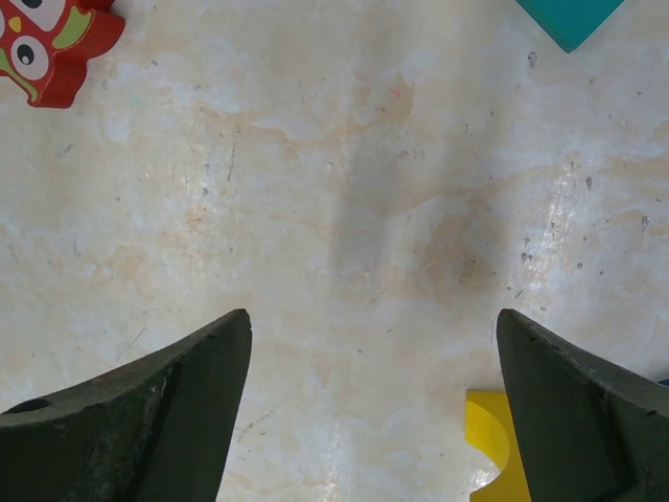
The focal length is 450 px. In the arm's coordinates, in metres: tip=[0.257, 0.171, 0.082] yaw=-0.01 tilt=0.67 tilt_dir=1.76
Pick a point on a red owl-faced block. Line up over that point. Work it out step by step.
Red owl-faced block: pixel (39, 37)
Where the gripper would land: (398, 267)
Offset right in the picture ≈ -0.152 m
Offset up in the picture ≈ 0.099 m
Picture right, in the arm's axes = (cos(yaw), sin(yaw)) = (cos(-0.01), sin(-0.01)) = (1.000, -0.010)
Picture up, in the arm's axes = (-sin(yaw), cos(yaw)) = (0.010, 1.000)
Move = offset right · picture right + offset up · picture up = -0.152 · (1.000, -0.010) + 0.099 · (0.010, 1.000) = (-0.151, 0.101) m
Target = tip + move = (0.257, 0.171) + (-0.151, 0.101) = (0.106, 0.272) m
Distance to move = √((-0.151)² + 0.101²) = 0.182 m
Already lined up (within 0.02 m)? 0.182 ≥ 0.02, so no
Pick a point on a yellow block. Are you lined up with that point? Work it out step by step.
Yellow block: pixel (488, 426)
Where the gripper would land: (398, 267)
Offset right in the picture ≈ 0.045 m
Offset up in the picture ≈ -0.071 m
Picture right, in the arm's axes = (cos(yaw), sin(yaw)) = (cos(-0.01), sin(-0.01)) = (1.000, -0.010)
Picture up, in the arm's axes = (-sin(yaw), cos(yaw)) = (0.010, 1.000)
Move = offset right · picture right + offset up · picture up = 0.045 · (1.000, -0.010) + (-0.071) · (0.010, 1.000) = (0.044, -0.071) m
Target = tip + move = (0.257, 0.171) + (0.044, -0.071) = (0.301, 0.100) m
Distance to move = √(0.044² + (-0.071)²) = 0.084 m
Lined up (within 0.02 m)? 0.084 ≥ 0.02, so no
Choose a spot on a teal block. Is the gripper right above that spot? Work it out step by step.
Teal block: pixel (562, 26)
Where the gripper would land: (398, 267)
Offset right in the picture ≈ 0.063 m
Offset up in the picture ≈ 0.100 m
Picture right, in the arm's axes = (cos(yaw), sin(yaw)) = (cos(-0.01), sin(-0.01)) = (1.000, -0.010)
Picture up, in the arm's axes = (-sin(yaw), cos(yaw)) = (0.010, 1.000)
Move = offset right · picture right + offset up · picture up = 0.063 · (1.000, -0.010) + 0.100 · (0.010, 1.000) = (0.064, 0.099) m
Target = tip + move = (0.257, 0.171) + (0.064, 0.099) = (0.321, 0.270) m
Distance to move = √(0.064² + 0.099²) = 0.118 m
Lined up (within 0.02 m)? 0.118 ≥ 0.02, so no
